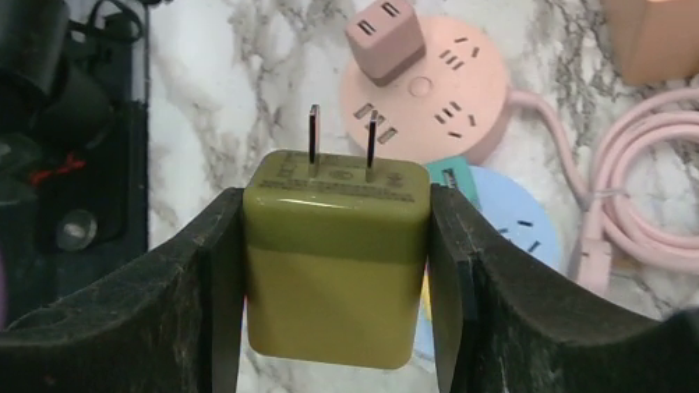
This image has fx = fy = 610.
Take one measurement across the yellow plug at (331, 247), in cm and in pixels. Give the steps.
True size ≈ 4.7 cm
Endpoints: (319, 360), (342, 156)
Apparent size = √((342 − 319)² + (360 − 156)²) = 205 px
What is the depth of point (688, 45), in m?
0.341
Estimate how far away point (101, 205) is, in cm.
42.6
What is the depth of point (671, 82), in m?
0.376
